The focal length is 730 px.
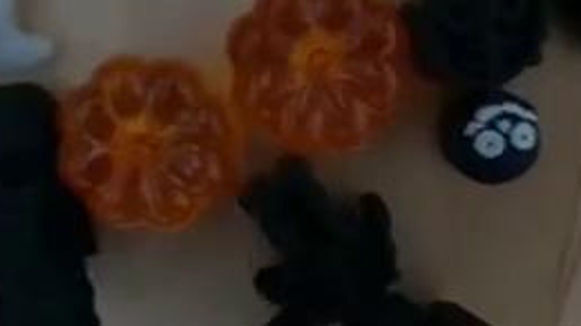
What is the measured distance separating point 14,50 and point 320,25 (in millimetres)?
37

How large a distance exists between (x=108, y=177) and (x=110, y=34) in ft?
0.061

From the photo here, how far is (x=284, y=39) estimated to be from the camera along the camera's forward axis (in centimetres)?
8.0

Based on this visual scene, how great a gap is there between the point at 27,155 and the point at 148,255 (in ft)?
0.064

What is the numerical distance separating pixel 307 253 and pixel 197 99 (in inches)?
0.88

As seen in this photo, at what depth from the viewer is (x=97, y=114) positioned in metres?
0.081

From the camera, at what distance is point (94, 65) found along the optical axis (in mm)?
89

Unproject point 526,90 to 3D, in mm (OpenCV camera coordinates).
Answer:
(30, -9, 93)

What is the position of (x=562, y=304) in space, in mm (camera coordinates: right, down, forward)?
(38, 20, 99)

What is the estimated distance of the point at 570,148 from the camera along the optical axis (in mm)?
95

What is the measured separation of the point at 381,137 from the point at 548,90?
23mm

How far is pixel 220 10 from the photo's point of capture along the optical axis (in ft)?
0.292

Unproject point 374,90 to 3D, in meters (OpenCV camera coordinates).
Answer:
(0.009, -0.008, 0.081)

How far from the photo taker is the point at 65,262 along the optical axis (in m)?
0.085

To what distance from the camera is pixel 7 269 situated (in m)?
0.082

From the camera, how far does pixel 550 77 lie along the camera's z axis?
9.3 centimetres

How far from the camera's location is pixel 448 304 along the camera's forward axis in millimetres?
99

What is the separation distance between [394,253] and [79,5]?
49 millimetres
